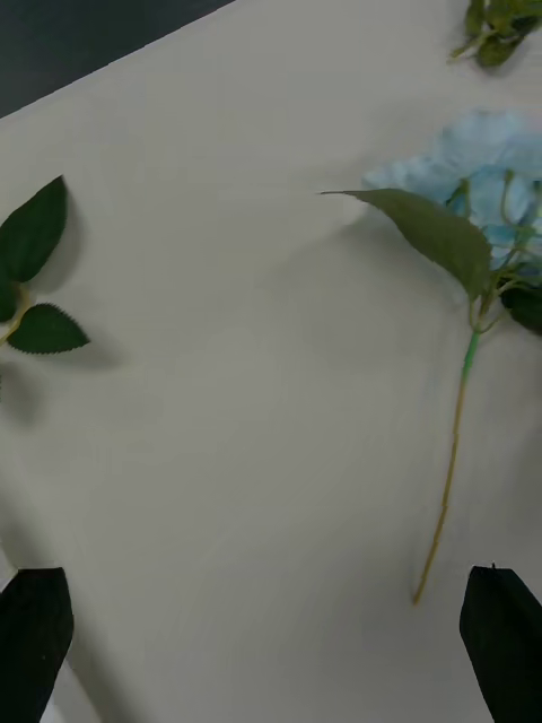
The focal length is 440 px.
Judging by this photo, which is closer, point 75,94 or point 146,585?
point 146,585

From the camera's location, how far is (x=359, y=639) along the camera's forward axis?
267mm

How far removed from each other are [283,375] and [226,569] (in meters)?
0.12

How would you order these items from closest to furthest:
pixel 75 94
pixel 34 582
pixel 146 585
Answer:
pixel 34 582 < pixel 146 585 < pixel 75 94

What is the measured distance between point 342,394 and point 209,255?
0.12 metres

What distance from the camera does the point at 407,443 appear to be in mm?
284

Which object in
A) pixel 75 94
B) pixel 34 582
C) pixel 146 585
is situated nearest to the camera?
pixel 34 582

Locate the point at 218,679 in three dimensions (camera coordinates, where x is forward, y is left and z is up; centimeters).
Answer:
(25.7, 2.9, -18.6)

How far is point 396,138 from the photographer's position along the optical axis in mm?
312

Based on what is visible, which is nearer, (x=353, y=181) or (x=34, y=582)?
(x=34, y=582)

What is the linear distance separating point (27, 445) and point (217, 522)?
123 millimetres

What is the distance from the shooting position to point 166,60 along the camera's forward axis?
0.30m

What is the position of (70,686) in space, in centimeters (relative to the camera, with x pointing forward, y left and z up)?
(24.3, 11.0, -18.1)

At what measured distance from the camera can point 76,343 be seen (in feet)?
0.79

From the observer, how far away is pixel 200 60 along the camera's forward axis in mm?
305

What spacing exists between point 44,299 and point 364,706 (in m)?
0.32

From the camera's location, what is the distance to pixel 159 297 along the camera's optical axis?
0.28 metres

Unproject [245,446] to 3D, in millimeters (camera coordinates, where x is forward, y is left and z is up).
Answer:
(275, 14, -53)

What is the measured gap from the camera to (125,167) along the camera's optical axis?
29.0cm

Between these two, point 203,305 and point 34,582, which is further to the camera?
point 203,305

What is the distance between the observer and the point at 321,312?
0.951 feet

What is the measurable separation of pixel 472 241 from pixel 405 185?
57mm

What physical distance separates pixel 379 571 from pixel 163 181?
0.29m
